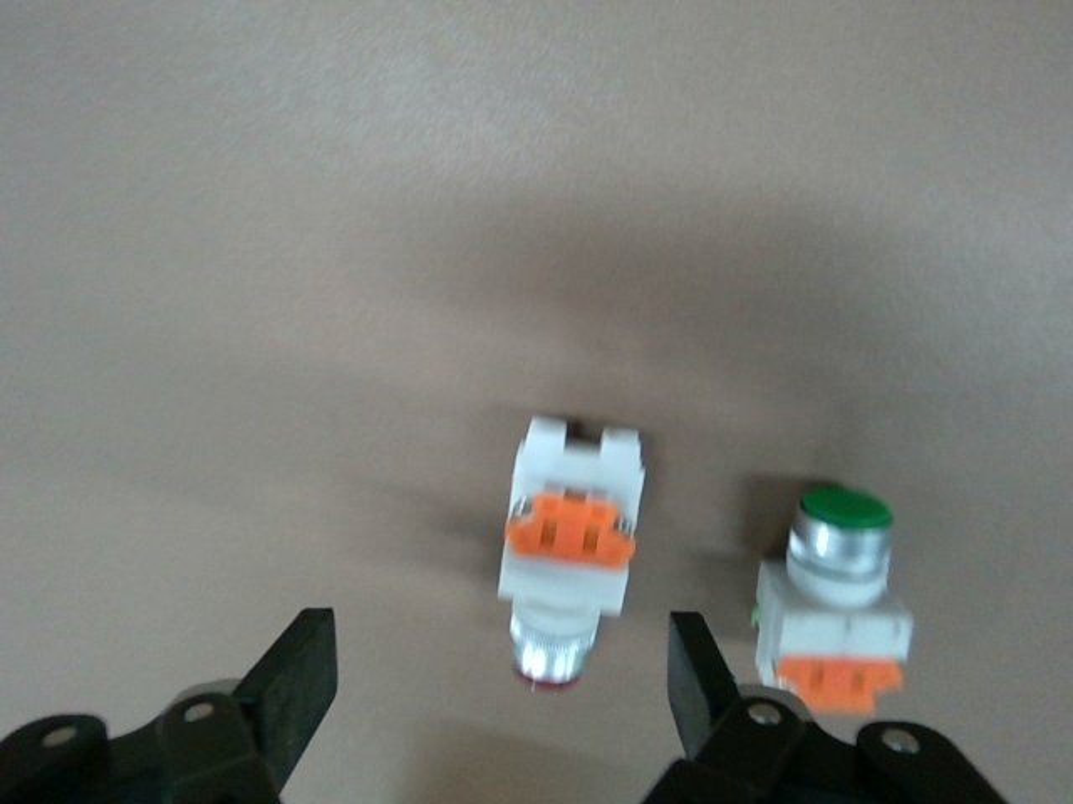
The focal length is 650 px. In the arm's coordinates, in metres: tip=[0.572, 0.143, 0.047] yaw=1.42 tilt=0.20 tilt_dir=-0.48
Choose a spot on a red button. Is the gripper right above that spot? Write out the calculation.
Red button: at (570, 545)
Going straight down, the gripper lands at: (512, 594)
Offset right in the picture ≈ 0.017 m
Offset up in the picture ≈ 0.016 m
Picture right, in the arm's axes = (cos(yaw), sin(yaw)) = (cos(1.42), sin(1.42)) = (0.150, 0.989)
Picture up, in the arm's axes = (-sin(yaw), cos(yaw)) = (-0.989, 0.150)
Move = offset right · picture right + offset up · picture up = 0.017 · (0.150, 0.989) + 0.016 · (-0.989, 0.150) = (-0.013, 0.019) m
New position = tip + move = (0.572, 0.143) + (-0.013, 0.019) = (0.559, 0.162) m
Length of the move = √((-0.013)² + 0.019²) = 0.023 m
Lined up (within 0.02 m)? 0.023 ≥ 0.02, so no
